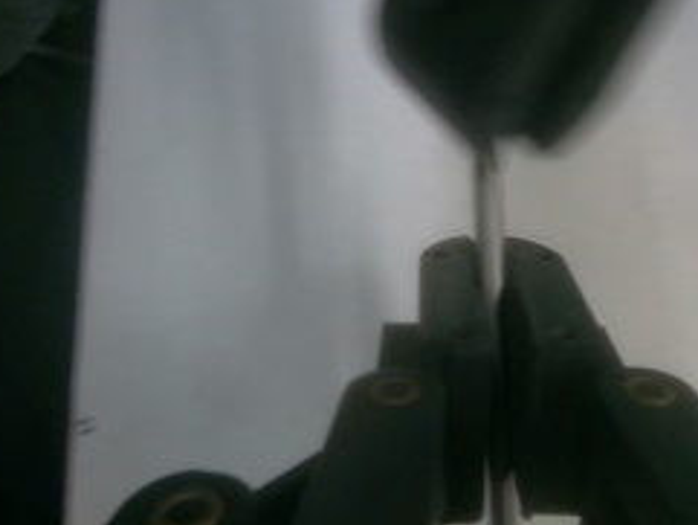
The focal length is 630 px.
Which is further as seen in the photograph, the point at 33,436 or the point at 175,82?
the point at 33,436

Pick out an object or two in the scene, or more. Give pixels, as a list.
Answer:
- thin silver utensil handle [488,189]

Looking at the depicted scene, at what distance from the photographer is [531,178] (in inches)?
6.09

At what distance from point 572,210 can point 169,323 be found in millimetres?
98

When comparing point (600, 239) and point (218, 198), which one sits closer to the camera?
point (218, 198)

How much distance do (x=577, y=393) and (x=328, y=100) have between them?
0.100m

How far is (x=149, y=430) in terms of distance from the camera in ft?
0.395

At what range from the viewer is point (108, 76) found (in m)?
0.136

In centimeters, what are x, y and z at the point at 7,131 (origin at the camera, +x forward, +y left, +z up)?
(19.1, 9.6, 3.7)

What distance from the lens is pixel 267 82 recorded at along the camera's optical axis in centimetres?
14.5

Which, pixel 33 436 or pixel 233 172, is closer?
pixel 233 172

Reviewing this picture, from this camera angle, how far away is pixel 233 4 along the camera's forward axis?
0.485ft

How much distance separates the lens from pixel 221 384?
0.411 feet

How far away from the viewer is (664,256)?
158 mm

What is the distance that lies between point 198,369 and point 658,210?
123 millimetres

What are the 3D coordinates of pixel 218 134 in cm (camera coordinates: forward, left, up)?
(13.9, 2.7, 2.7)

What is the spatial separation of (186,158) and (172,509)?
9.2cm

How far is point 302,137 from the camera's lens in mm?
143
